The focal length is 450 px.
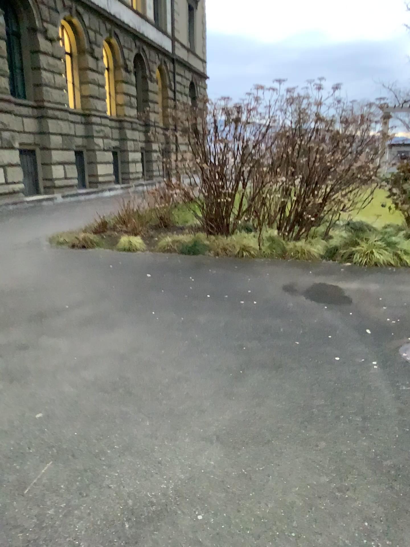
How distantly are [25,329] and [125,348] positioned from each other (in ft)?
3.35

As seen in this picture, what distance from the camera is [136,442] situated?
248 centimetres

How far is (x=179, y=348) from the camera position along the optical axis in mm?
3754

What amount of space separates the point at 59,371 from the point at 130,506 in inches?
57.6

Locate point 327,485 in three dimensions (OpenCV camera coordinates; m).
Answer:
(0.59, 1.05, 2.19)

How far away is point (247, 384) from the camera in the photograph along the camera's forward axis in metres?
3.17

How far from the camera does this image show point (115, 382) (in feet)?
10.3

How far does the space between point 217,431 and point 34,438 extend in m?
1.02

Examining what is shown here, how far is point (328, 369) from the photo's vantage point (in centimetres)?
340

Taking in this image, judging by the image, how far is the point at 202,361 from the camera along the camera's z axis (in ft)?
11.6

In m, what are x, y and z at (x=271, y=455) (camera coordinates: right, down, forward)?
(0.36, 0.99, 2.40)

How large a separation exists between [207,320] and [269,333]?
2.06 feet

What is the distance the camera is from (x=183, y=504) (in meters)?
2.04

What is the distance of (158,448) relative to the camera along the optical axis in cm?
244

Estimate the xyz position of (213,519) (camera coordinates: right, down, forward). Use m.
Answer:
(0.04, 1.09, 1.95)

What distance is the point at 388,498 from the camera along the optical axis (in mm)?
2109

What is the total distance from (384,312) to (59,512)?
12.0 ft

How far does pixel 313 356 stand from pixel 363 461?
51.4 inches
